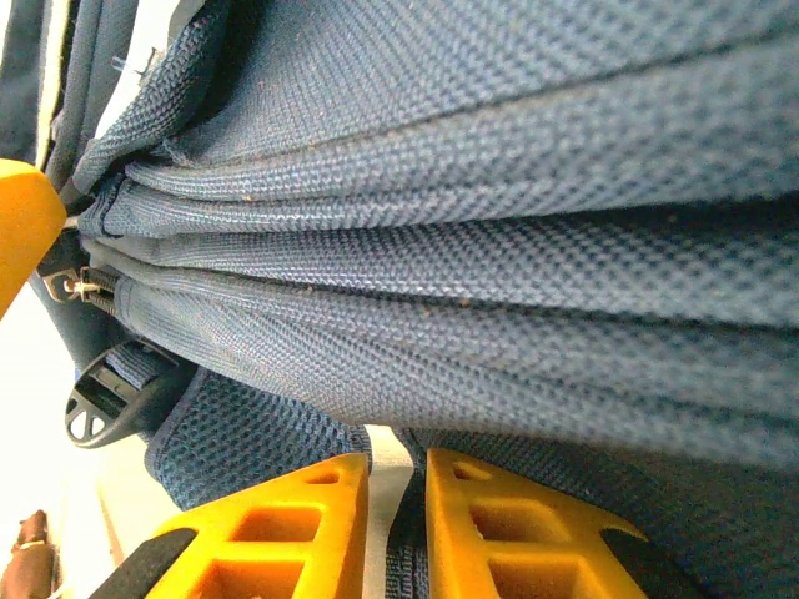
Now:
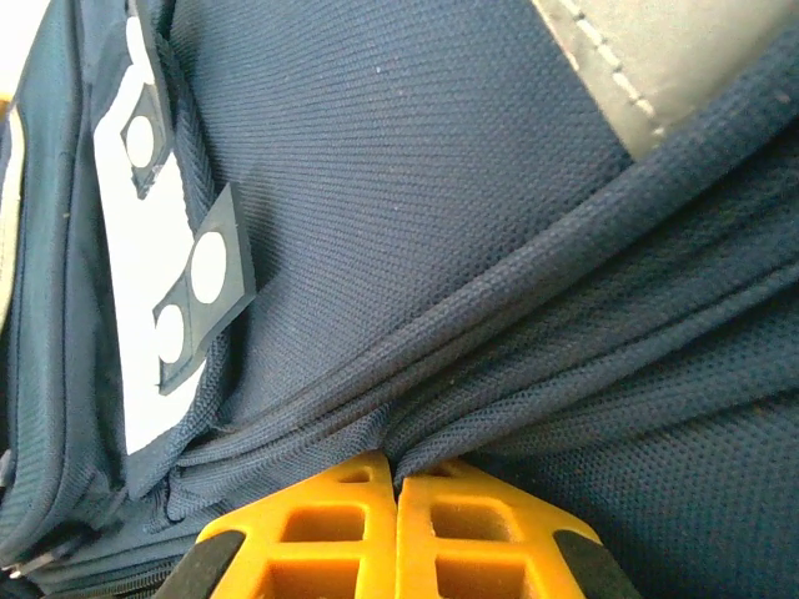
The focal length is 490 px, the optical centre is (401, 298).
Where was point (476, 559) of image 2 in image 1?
moved
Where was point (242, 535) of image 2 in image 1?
on the gripper
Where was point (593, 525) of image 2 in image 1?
on the gripper
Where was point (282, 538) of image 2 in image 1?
on the gripper
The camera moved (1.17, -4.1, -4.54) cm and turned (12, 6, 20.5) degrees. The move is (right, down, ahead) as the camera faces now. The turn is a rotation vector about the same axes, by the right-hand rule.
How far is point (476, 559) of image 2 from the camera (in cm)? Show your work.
In image 1: it moved, so can't triangulate
Depth ≈ 5.9 cm
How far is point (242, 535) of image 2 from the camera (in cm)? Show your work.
In image 1: it moves with the camera, so can't triangulate
Depth ≈ 6.2 cm
